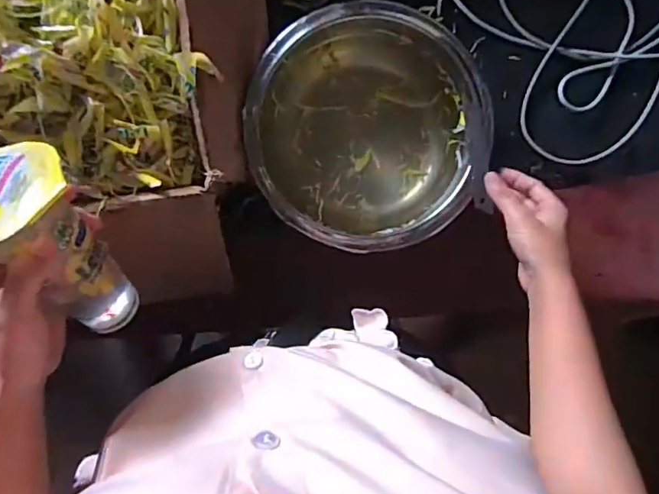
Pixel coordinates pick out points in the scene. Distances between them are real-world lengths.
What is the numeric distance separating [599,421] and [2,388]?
0.39m

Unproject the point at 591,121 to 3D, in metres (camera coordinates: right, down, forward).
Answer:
(0.272, -0.131, 0.572)

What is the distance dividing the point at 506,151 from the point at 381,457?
0.42 meters

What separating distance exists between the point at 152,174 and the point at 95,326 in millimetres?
146

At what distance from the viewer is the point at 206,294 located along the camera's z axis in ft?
1.59

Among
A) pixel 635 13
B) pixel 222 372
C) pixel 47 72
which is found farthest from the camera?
pixel 635 13

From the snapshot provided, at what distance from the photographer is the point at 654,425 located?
106.0 centimetres

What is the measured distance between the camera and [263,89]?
1.618 ft

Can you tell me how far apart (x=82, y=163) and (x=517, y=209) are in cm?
36.5

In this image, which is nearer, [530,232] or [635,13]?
[530,232]

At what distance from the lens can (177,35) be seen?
1.451 ft

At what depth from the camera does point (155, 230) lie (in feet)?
1.43

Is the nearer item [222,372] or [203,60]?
[222,372]

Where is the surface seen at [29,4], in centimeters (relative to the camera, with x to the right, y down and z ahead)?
(-23.7, -19.1, 41.1)

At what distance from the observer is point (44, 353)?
0.29 m

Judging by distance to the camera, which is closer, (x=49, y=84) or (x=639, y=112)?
(x=49, y=84)

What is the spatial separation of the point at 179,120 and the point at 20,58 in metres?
0.13

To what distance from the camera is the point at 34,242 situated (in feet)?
0.85

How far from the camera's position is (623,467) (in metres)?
0.37

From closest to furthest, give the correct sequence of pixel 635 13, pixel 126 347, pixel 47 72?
1. pixel 47 72
2. pixel 126 347
3. pixel 635 13

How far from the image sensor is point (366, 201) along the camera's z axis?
0.56 meters

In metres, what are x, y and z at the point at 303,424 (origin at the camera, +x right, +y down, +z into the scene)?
(-0.013, 0.087, 0.258)

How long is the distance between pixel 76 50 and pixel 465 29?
383 millimetres
